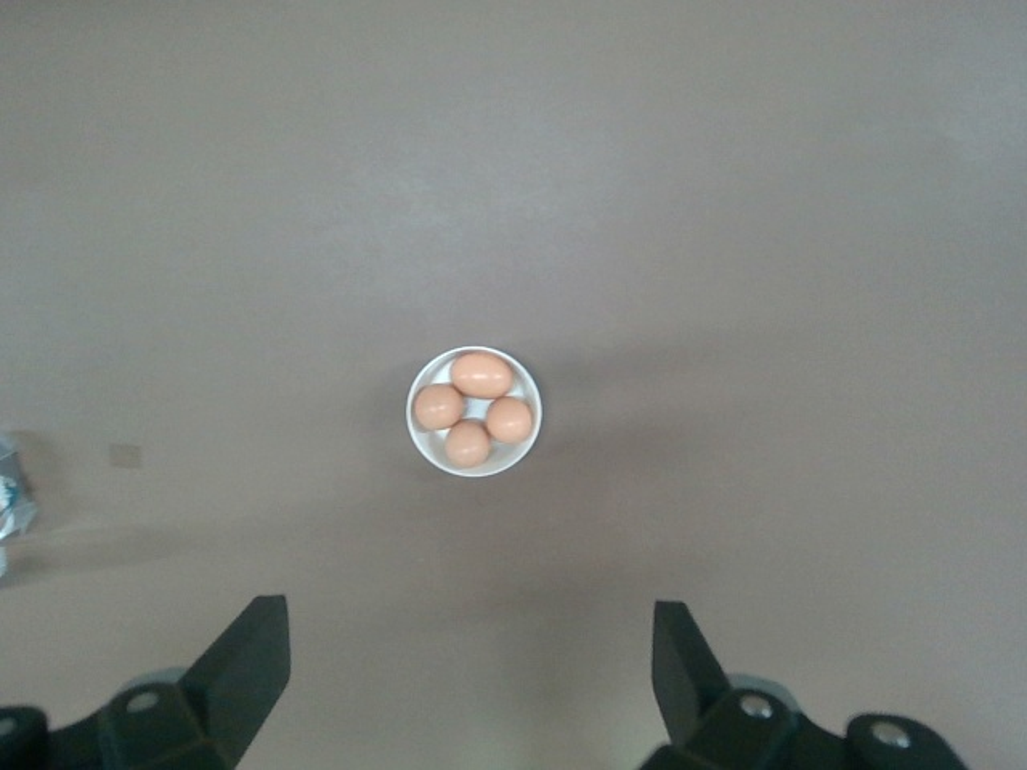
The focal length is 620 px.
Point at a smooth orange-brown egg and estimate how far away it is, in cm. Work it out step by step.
Pixel: (469, 445)
Edge pixels: (467, 421), (467, 467)
Apparent size = 467 - 421 = 46 px
Real size ~ 4.1 cm
Distance = focal length * real size / apparent size = 620 * 4.1 / 46 = 55.3 cm
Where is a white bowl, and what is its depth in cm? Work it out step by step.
Pixel: (504, 456)
Edge pixels: (406, 412), (541, 412)
Apparent size = 541 - 406 = 135 px
Real size ~ 12.1 cm
Distance = focal length * real size / apparent size = 620 * 12.1 / 135 = 55.6 cm
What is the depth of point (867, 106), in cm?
56.4
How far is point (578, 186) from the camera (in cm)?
56.8
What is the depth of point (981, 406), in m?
0.618
